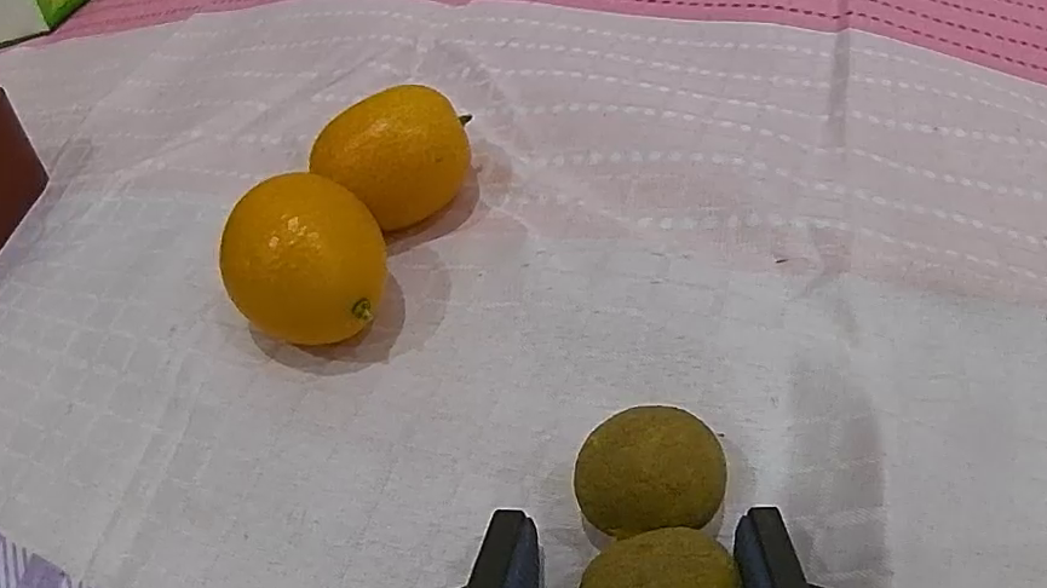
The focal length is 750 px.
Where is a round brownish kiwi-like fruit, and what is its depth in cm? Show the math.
Pixel: (648, 471)
Opposite edges: (573, 480), (723, 460)
Span in the image = √((723 - 573)² + (480 - 460)²) = 151 px
Actual span ≈ 2.5 cm
Depth = focal length · actual span / span in the image = 750 · 2.5 / 151 = 12.4 cm
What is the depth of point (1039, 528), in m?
0.123
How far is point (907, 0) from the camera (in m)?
0.263
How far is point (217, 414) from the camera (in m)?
0.146
